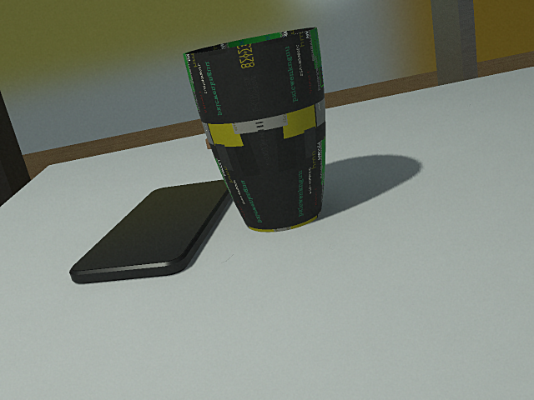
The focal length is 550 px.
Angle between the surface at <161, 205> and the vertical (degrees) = 90
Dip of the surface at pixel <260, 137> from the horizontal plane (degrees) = 83
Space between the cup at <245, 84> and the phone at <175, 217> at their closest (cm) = 1.8
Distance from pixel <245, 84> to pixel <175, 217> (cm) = 11.5
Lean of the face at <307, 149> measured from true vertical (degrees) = 9
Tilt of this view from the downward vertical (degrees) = 71
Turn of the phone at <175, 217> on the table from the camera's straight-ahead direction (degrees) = 13
